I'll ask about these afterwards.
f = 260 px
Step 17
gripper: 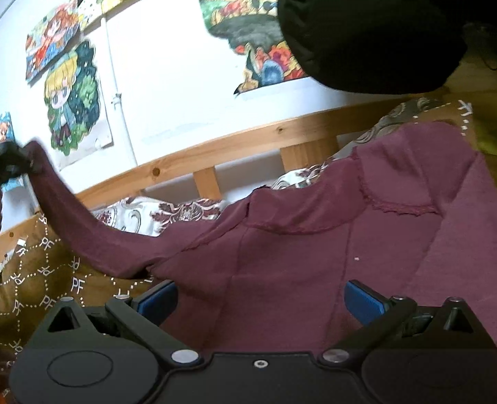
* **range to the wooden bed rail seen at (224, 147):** 522 millimeters
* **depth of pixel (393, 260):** 192 millimeters
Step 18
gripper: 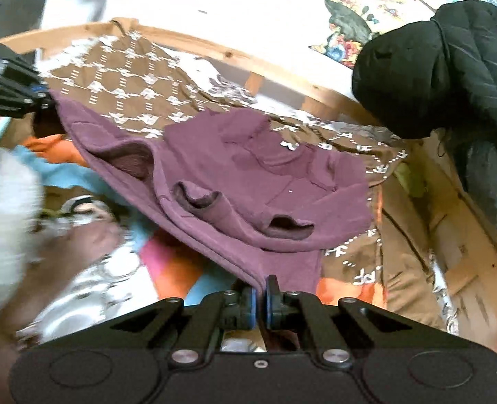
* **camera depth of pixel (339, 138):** 586 millimeters
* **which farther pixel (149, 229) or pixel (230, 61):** pixel (230, 61)
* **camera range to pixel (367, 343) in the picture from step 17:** 57 millimeters
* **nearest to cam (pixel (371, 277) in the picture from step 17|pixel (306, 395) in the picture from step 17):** pixel (306, 395) in the picture from step 17
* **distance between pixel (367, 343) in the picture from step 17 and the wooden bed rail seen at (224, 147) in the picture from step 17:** 496 millimeters
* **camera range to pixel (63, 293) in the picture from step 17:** 341 millimeters
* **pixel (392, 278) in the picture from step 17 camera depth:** 180 millimeters
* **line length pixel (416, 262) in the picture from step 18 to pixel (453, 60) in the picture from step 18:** 411 millimeters
